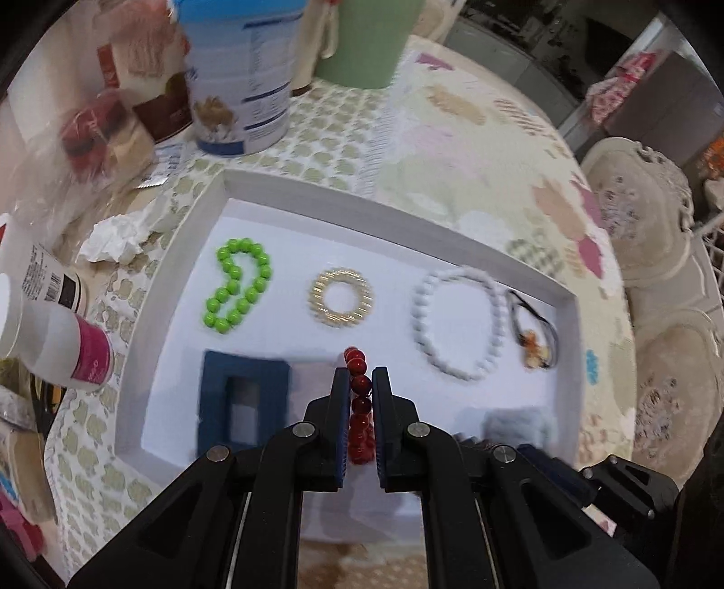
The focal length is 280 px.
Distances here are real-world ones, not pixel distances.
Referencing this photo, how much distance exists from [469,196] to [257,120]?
22.1 cm

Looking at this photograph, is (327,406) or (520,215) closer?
(327,406)

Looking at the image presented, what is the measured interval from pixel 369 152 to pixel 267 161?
0.328 feet

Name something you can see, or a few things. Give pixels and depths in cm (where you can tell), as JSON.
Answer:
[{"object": "shallow white tray", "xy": [389, 213], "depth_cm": 19.3}, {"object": "red bead bracelet", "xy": [360, 407]}]

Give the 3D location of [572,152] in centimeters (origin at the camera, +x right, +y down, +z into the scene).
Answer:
(149.5, -107.5, 132.9)

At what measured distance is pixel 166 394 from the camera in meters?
0.140

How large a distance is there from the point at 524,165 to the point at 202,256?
432mm

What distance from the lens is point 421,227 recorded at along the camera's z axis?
0.198 m

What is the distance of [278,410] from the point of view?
0.132 metres

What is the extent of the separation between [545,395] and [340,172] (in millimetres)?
279

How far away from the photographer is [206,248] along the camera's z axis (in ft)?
0.582

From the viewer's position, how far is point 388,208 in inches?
7.47

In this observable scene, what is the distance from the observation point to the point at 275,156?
0.221 metres

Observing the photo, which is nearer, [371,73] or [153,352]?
[153,352]

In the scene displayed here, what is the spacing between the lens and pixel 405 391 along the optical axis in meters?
0.179

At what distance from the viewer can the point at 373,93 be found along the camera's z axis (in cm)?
29.7

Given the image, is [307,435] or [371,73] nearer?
[307,435]

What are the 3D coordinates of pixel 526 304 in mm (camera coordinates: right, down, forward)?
(155, 1, 230)
